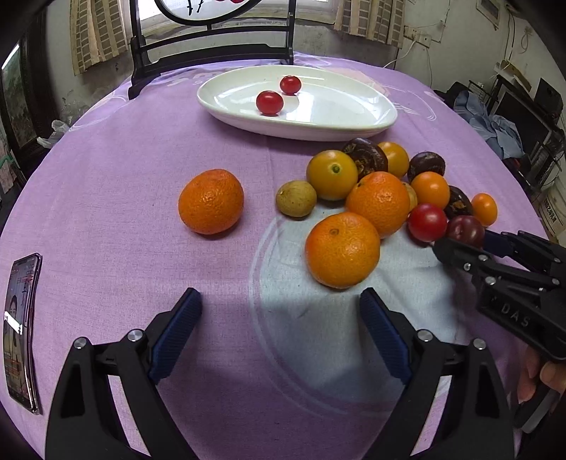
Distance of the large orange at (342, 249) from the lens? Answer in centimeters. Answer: 10.2cm
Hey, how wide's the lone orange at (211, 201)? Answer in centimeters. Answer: 4.3cm
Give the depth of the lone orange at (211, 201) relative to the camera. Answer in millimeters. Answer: 120mm
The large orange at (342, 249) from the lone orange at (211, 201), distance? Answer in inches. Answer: 3.0in
